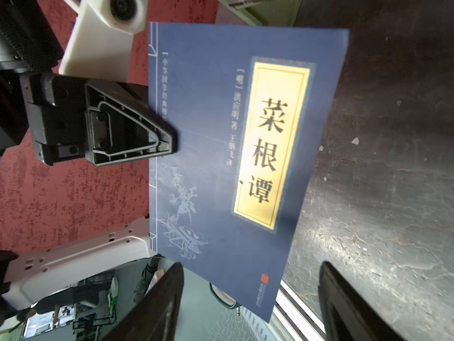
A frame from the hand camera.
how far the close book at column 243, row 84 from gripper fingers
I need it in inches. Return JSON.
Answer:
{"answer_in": 3.8}
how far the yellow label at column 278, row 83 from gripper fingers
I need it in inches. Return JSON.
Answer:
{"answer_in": 3.7}
